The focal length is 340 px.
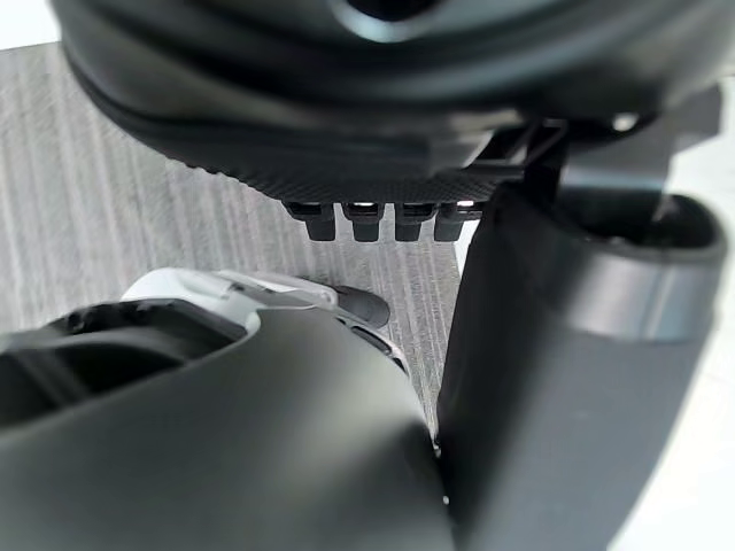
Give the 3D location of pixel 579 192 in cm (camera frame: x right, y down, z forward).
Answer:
(2.7, -1.4, 4.8)

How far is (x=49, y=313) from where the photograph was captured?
0.580 meters

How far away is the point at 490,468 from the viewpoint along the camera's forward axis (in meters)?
0.060

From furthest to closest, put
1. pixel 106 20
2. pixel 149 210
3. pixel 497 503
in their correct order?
pixel 149 210 → pixel 497 503 → pixel 106 20

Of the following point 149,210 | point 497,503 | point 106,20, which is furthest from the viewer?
point 149,210

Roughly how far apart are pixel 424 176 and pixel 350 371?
1.92 inches

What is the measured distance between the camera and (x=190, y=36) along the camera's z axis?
0.041 metres

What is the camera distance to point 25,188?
1.873 ft

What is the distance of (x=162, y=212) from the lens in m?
0.593

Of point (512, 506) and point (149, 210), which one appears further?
point (149, 210)

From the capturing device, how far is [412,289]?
652 mm

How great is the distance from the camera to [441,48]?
1.66 inches

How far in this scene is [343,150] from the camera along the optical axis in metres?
0.054

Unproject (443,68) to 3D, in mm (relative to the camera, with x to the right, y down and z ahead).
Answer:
(8, -28, 43)

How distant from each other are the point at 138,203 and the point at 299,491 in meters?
0.690

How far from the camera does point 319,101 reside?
0.155ft

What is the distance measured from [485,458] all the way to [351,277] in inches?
22.86

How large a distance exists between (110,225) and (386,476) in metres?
0.711

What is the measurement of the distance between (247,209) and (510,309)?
63.0 cm

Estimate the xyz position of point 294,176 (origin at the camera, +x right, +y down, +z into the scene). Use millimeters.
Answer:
(-18, -23, 68)

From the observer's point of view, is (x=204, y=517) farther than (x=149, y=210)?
No
